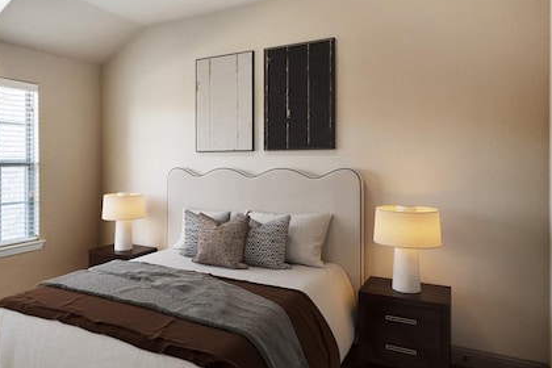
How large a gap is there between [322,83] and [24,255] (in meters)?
3.13

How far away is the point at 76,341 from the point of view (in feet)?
5.95

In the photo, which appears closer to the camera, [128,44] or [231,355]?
[231,355]

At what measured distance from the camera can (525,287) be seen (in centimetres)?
270

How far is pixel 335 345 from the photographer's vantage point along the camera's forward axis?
2.38 metres

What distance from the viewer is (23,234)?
11.9 ft

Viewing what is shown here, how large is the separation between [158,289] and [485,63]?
252 cm

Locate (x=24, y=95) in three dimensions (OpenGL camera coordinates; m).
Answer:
(-2.40, 0.85, -3.54)

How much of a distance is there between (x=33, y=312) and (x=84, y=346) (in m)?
0.43

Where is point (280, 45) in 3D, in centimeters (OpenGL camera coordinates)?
(3, 118, -330)

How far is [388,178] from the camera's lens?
299 centimetres

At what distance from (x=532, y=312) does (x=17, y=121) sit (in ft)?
14.2

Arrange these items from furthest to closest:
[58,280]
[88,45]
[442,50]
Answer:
1. [88,45]
2. [442,50]
3. [58,280]

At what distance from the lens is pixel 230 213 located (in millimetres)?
3307

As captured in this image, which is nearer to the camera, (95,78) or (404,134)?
(404,134)

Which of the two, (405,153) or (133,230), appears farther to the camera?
(133,230)

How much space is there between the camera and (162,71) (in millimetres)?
3873

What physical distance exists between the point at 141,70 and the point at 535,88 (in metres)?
3.41

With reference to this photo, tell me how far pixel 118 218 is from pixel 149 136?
3.02 ft

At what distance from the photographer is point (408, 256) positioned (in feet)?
8.66

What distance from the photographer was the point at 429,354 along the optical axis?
2.53 meters

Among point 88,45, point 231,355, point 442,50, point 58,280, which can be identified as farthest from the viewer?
point 88,45

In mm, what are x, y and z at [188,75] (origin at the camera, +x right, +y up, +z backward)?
(-860, 1063, -3735)
